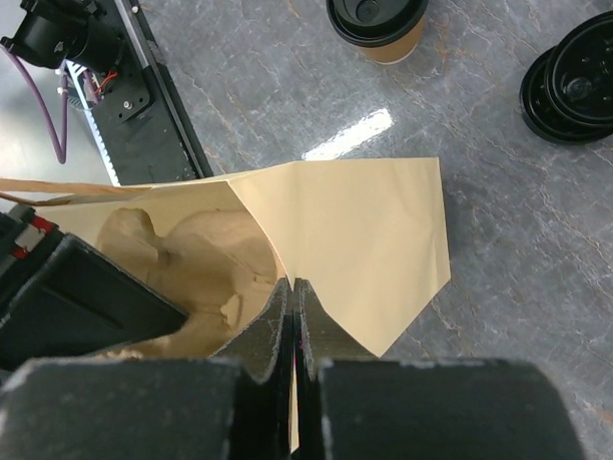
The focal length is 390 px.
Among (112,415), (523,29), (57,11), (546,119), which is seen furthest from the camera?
(57,11)

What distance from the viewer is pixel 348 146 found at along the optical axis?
17.38 inches

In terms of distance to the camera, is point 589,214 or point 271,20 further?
point 271,20

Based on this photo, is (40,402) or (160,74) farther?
(160,74)

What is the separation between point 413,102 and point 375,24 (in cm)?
11.3

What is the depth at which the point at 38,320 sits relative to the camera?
0.519 feet

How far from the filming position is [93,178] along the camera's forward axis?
1.862ft

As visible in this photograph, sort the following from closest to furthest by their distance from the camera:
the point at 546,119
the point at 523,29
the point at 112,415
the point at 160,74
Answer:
the point at 112,415 < the point at 546,119 < the point at 523,29 < the point at 160,74

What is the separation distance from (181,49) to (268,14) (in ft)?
0.419

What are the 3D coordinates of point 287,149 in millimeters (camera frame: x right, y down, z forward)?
(-22, -95, 465)

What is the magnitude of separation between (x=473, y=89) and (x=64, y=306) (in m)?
0.397

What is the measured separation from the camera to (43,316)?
159 mm

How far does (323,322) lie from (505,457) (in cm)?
7.4

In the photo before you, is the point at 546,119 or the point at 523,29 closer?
the point at 546,119

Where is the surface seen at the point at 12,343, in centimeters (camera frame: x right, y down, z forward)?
(-11.8, 4.6, 15.3)

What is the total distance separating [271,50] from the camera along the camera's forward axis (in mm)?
468

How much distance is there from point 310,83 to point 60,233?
0.351 m

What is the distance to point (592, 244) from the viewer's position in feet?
1.204

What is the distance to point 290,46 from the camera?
46.0cm

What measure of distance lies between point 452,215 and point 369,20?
204mm

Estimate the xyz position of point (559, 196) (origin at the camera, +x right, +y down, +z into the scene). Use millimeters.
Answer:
(241, -31, 375)

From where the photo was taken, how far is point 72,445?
0.030m

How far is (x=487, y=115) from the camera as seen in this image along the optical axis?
0.393 metres
